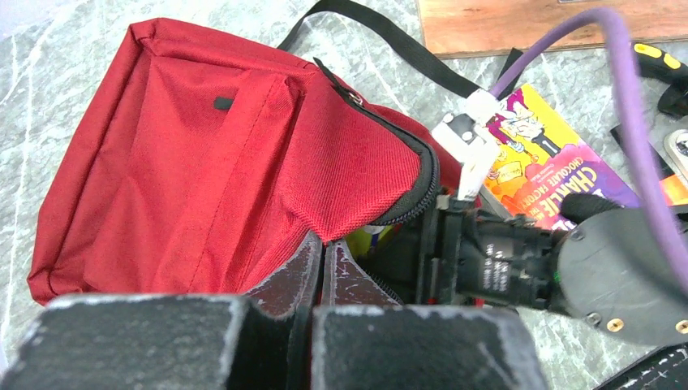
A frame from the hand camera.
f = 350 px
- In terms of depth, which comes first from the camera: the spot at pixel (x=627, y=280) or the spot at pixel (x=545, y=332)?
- The spot at pixel (x=627, y=280).
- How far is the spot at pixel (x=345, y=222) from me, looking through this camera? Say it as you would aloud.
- Fourteen centimetres.
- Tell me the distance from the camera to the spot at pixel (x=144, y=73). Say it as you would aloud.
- Thirty-seven centimetres.
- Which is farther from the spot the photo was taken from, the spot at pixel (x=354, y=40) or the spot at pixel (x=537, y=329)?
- The spot at pixel (x=354, y=40).
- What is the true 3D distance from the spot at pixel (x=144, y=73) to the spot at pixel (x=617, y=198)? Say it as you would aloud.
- Fifty-two centimetres.
